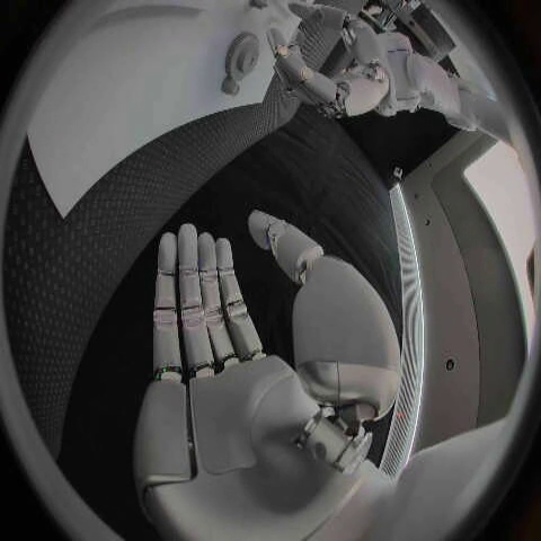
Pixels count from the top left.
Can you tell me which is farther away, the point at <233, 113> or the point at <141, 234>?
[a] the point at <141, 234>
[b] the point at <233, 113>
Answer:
b
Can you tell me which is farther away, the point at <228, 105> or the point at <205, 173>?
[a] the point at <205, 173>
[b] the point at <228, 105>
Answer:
a
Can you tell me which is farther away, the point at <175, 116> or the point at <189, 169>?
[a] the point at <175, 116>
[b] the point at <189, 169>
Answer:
b
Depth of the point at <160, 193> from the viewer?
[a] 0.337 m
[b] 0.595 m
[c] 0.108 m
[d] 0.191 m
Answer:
d
